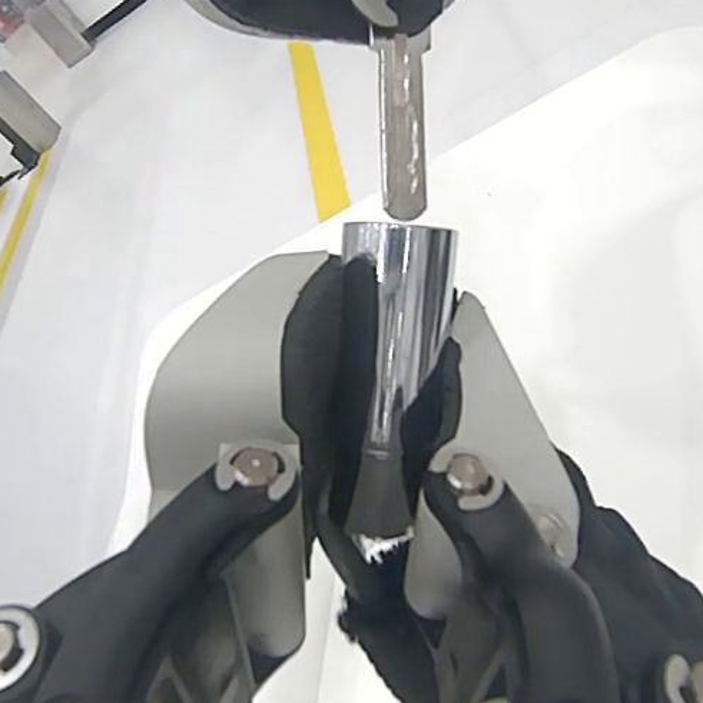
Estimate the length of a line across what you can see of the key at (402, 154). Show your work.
Real size ≈ 3.0 cm
Edges: (399, 37), (405, 220)
Size in pixels = √((405 − 399)² + (220 − 37)²) = 183 px
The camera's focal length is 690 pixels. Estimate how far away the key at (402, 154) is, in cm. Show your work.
Distance from the camera = focal length × real size / size in pixels = 690 × 3.0 / 183 = 11.3 cm
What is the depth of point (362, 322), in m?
0.11
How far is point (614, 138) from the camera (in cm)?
52.5
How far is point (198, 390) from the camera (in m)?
0.09
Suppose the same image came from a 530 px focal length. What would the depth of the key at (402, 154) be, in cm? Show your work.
Distance from the camera = focal length × real size / size in pixels = 530 × 3.0 / 183 = 8.7 cm
